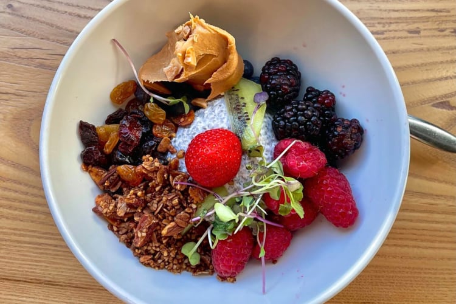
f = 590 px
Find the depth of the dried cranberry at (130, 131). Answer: 0.257 m
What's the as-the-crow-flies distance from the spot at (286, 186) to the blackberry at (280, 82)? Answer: 0.047 m
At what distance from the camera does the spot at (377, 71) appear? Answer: 0.241 m
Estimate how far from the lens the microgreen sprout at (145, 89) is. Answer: 0.258 m
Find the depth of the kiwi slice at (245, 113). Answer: 0.261 m
